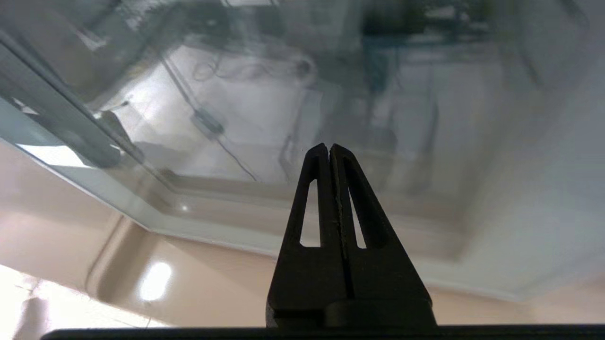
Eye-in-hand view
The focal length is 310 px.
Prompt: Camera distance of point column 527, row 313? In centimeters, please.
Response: 26.4

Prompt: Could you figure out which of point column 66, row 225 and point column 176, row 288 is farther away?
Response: point column 66, row 225

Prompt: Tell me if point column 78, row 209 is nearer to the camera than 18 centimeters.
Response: Nope.

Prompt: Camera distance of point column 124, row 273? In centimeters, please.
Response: 35.4

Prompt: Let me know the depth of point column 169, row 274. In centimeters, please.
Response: 34.8

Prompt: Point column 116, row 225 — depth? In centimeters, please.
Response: 36.3

